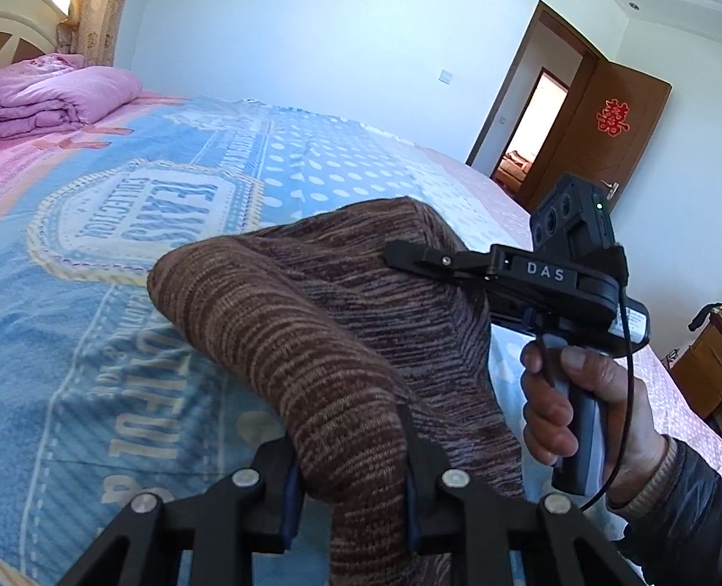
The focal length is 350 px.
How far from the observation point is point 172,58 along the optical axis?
1522mm

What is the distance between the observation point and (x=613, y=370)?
0.17 meters

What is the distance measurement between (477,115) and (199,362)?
8.507 feet

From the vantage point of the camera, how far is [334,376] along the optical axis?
104mm

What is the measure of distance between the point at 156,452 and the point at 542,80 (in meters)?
5.03

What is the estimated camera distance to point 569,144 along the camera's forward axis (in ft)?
7.50

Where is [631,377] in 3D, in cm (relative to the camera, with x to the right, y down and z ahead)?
(16.4, 4.6, 15.4)

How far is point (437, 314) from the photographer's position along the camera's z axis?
0.635ft

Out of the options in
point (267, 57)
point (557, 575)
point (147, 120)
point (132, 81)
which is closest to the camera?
point (557, 575)

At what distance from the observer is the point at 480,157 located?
4.02m

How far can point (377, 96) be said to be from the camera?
2.01 m

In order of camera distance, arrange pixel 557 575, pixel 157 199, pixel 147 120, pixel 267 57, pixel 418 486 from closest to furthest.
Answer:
pixel 557 575 → pixel 418 486 → pixel 157 199 → pixel 147 120 → pixel 267 57

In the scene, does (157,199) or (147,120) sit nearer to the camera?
(157,199)

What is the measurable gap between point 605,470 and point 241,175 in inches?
23.35

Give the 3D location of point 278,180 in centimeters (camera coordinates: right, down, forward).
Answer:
(-13.7, -19.3, 54.6)

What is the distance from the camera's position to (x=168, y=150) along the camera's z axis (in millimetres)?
525

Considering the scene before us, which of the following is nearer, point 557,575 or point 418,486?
point 557,575

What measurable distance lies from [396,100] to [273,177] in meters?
1.91

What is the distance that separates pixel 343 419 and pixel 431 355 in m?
0.10

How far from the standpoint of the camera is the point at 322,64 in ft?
5.92

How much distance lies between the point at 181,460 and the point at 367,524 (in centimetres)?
14.6

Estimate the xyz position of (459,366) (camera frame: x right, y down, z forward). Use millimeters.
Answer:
(56, 41, 186)
